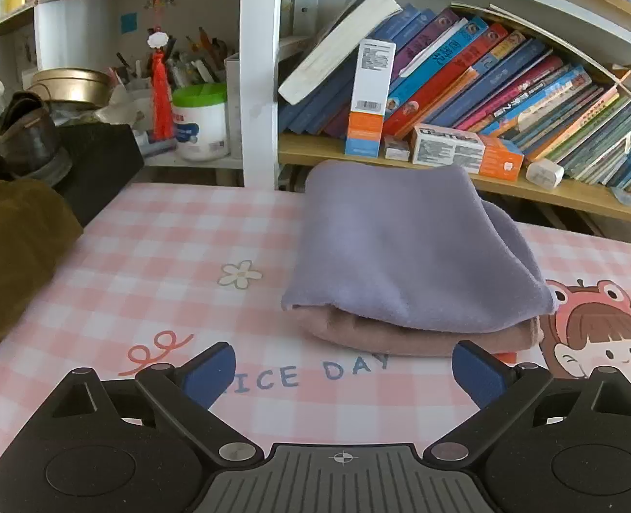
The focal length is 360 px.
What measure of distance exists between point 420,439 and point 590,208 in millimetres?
418

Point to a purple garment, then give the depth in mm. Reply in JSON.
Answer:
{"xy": [412, 253], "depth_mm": 254}

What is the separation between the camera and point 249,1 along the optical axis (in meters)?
0.30

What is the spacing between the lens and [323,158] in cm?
41.9

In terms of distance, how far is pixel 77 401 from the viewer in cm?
7.5

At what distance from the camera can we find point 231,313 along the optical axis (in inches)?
10.82

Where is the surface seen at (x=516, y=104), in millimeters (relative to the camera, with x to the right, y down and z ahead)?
(261, -203, 396)

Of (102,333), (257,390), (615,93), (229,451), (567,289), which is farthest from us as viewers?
(615,93)

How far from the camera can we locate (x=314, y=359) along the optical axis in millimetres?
243

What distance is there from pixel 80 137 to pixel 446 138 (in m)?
0.47

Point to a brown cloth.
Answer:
[0, 253]

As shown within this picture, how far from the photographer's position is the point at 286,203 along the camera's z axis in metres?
0.41

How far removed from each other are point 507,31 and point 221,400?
19.88 inches

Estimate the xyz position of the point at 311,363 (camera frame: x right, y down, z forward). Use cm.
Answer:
(-0.3, 7.3, 24.1)

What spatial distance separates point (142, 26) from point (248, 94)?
45.1 centimetres

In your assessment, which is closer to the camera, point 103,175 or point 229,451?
point 229,451

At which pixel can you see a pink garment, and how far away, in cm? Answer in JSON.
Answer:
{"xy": [420, 338], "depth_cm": 23.5}

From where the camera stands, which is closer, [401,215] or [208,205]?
[401,215]

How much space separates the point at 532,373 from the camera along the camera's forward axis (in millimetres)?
83

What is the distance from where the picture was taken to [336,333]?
0.769ft

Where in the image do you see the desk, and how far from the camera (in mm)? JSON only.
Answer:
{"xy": [150, 264], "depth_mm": 315}
